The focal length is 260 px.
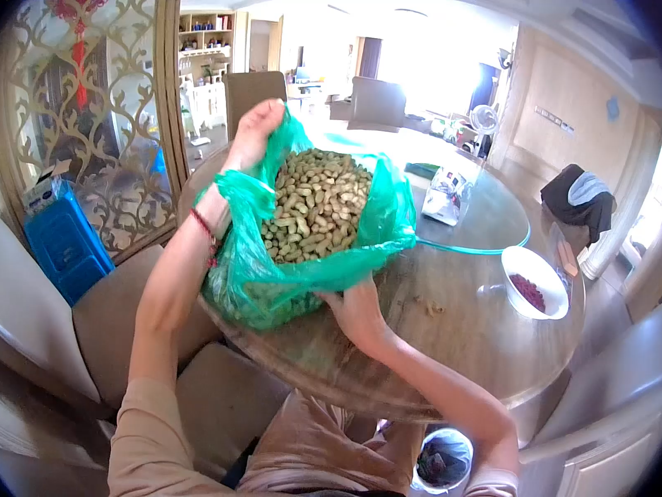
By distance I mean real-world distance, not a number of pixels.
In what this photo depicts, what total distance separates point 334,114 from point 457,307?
9.354ft

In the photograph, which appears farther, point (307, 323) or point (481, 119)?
point (481, 119)

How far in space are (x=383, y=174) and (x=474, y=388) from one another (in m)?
0.375

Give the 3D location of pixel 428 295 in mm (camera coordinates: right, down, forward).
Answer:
(178, 85, 433)

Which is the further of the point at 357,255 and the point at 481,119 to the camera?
the point at 481,119

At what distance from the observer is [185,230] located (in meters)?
0.262

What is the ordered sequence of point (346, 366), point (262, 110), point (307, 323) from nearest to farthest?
1. point (262, 110)
2. point (346, 366)
3. point (307, 323)

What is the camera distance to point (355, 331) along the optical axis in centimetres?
30.4

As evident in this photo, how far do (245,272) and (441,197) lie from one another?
45.3 centimetres

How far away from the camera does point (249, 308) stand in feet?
0.971

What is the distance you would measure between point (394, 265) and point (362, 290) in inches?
7.56

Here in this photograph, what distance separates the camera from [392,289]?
0.441 meters

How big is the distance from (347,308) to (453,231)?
1.268 feet

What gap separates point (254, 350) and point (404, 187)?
387 mm

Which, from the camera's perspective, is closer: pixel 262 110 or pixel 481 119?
pixel 262 110

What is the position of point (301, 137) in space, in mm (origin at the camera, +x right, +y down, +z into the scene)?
(-38, -146, 310)

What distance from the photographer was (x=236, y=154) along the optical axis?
0.876 ft

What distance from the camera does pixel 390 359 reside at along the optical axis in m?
0.284

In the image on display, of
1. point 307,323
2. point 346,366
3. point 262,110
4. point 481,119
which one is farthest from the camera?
point 481,119

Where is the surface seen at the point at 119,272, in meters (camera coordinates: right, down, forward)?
(-0.946, 0.103, 0.845)

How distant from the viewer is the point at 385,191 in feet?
1.430

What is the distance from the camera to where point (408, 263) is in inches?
19.53

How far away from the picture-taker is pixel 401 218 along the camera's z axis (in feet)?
1.391
